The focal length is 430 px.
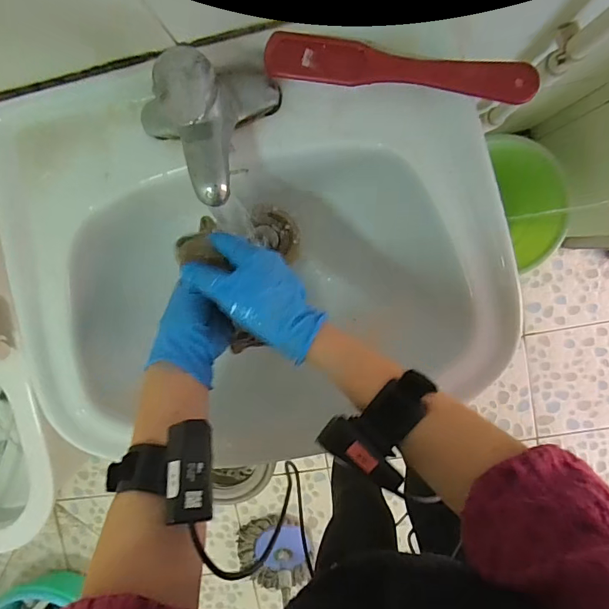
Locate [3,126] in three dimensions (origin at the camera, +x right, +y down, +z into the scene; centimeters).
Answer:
(-28.1, -16.7, 39.8)

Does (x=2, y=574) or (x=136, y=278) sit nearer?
(x=136, y=278)

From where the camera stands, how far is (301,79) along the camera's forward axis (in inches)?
14.44

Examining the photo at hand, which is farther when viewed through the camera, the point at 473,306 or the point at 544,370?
the point at 544,370

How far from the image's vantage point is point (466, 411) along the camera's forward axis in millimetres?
305

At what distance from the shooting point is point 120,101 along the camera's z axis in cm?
39.9

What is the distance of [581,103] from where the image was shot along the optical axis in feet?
2.680

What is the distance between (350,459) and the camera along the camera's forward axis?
0.333m

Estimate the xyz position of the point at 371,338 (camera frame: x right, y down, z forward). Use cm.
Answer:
(7.7, 3.9, 48.7)

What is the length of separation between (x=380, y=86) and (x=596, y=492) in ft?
1.126

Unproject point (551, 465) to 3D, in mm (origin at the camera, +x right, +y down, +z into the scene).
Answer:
(160, 104, 276)

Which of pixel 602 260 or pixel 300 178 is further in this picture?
pixel 602 260

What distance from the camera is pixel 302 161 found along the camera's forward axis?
45.7 centimetres

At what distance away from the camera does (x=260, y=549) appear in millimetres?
1192

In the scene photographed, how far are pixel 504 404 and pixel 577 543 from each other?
3.363 ft

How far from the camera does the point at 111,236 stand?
432 millimetres

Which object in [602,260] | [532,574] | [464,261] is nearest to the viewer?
[532,574]

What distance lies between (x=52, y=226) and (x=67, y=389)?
17.0cm

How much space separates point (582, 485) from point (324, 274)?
325 millimetres

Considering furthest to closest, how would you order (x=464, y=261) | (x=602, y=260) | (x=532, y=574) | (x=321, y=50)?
(x=602, y=260) > (x=464, y=261) > (x=321, y=50) > (x=532, y=574)

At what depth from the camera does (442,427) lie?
1.017ft

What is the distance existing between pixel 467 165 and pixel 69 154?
37.1 cm

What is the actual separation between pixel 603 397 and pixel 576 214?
1.884ft
